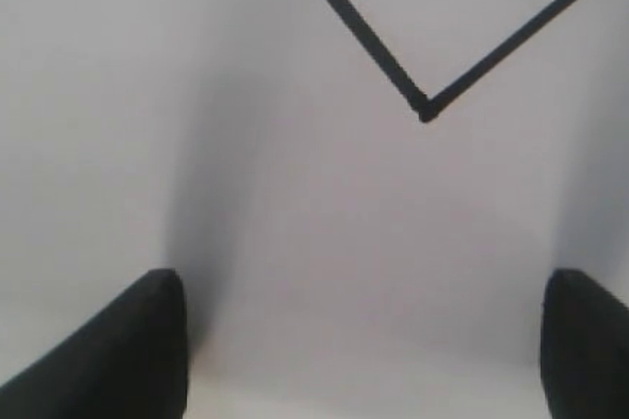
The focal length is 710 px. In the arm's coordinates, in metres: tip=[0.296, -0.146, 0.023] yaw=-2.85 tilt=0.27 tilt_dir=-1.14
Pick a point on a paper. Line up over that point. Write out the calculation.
Paper: pixel (68, 34)
Spot straight below the gripper: (365, 299)
Offset right in the image ≈ -0.054 m
Offset up in the image ≈ 0.047 m
Image right, in the arm's axes = (cos(yaw), sin(yaw)) = (cos(-2.85), sin(-2.85)) = (-0.958, -0.287)
Image up, in the arm's axes = (-sin(yaw), cos(yaw)) = (0.287, -0.958)
Move = offset right × image right + offset up × image up = -0.054 × (-0.958, -0.287) + 0.047 × (0.287, -0.958) = (0.065, -0.030) m
Target = tip + move = (0.296, -0.146) + (0.065, -0.030) = (0.361, -0.176) m
Distance to move = √(0.065² + (-0.030)²) = 0.072 m
Lined up to begin with (within 0.02 m)? 0.072 ≥ 0.02, so no
